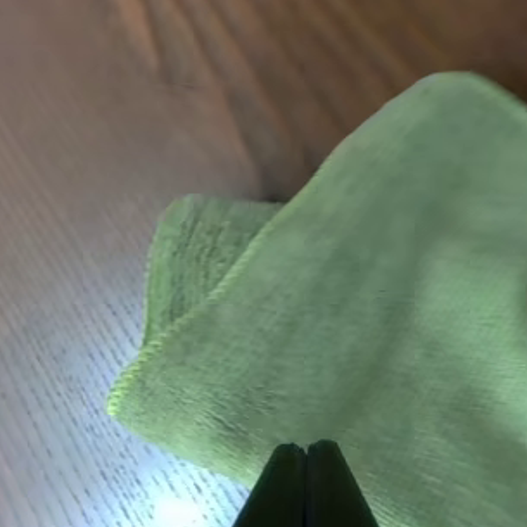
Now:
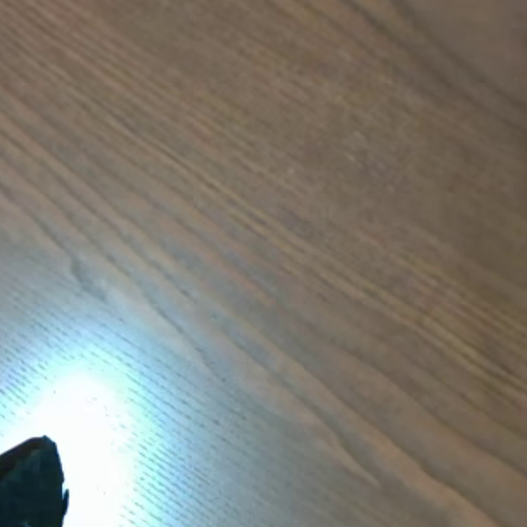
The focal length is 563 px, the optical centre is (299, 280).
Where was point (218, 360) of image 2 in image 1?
out of view
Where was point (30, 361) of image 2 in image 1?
out of view
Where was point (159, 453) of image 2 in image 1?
out of view
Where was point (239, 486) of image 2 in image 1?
out of view
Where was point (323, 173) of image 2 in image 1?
out of view
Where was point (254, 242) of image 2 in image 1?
out of view
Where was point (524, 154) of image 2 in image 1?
out of view
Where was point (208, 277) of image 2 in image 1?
out of view
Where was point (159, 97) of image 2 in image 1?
out of view
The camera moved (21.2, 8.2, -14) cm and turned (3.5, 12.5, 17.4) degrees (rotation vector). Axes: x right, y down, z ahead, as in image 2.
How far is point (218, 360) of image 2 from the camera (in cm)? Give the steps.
Same point in image 1: out of view, so can't triangulate
Estimated depth ≈ 30.7 cm
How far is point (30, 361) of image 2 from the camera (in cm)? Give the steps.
Same point in image 1: out of view, so can't triangulate
Estimated depth ≈ 31.8 cm
